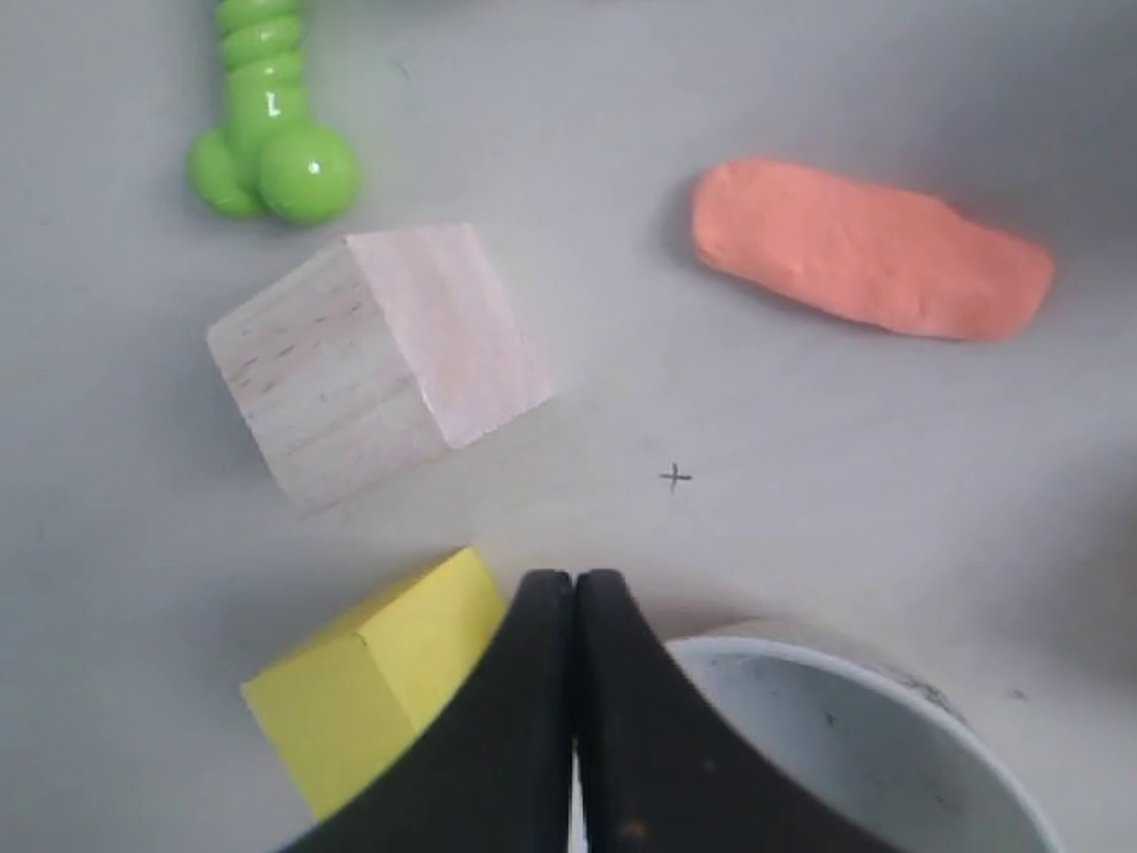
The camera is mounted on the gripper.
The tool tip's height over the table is 13.4 cm.
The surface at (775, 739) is 0.0 cm above the table.
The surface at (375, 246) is 4.9 cm above the table.
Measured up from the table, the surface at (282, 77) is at 1.6 cm.
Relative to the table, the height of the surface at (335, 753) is 6.1 cm.
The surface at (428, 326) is 4.4 cm above the table.
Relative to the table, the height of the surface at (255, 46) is 2.1 cm.
